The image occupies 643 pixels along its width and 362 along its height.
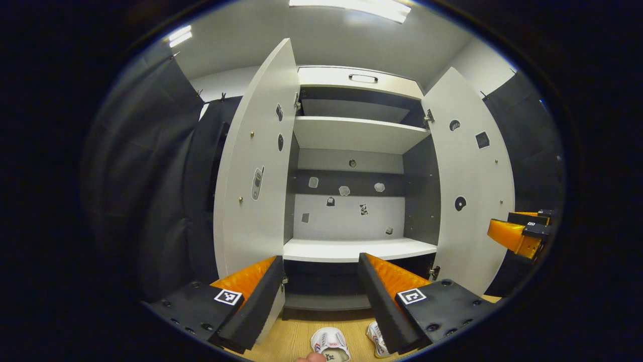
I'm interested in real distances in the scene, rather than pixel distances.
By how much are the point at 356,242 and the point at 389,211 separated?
210 mm

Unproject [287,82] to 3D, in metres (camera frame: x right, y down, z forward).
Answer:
(-0.081, -0.279, 0.311)

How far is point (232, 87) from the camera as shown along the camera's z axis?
102.5cm

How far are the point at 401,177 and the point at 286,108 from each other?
1.873 ft

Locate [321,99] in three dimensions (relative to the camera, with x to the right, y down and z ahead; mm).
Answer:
(4, -392, 576)

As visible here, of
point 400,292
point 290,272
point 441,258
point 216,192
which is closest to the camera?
point 400,292

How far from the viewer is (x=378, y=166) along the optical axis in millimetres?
661

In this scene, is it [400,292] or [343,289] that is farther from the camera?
[343,289]

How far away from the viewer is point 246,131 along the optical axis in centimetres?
17.2

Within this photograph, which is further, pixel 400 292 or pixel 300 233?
pixel 300 233

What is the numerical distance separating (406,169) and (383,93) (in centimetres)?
37.5

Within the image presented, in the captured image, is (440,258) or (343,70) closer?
(440,258)

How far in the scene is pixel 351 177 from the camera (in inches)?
25.87

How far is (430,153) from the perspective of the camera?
1.476 ft

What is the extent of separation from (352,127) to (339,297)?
0.668 m

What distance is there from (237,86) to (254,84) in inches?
53.52

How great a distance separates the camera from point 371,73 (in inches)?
19.70

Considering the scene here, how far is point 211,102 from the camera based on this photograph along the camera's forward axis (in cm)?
95.8

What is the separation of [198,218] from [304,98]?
0.973m

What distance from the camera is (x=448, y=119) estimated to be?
32.2 cm

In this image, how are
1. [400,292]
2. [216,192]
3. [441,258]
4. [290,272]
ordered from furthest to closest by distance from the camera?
[290,272] → [441,258] → [216,192] → [400,292]

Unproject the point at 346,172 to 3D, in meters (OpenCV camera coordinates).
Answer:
(0.109, -0.056, 0.660)

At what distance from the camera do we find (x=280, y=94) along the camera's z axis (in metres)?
0.279
